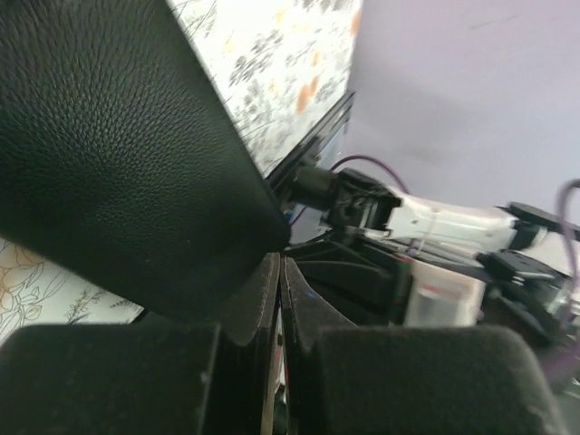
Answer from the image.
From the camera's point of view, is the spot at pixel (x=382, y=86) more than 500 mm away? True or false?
true
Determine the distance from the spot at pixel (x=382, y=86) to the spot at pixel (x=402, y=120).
80 mm
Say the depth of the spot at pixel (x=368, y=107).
721 mm
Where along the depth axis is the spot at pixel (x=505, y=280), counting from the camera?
302 mm
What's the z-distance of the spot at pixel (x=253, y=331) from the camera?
76 mm
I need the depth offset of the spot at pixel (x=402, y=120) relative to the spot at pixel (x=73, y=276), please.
504 mm
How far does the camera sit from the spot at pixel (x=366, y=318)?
244 mm
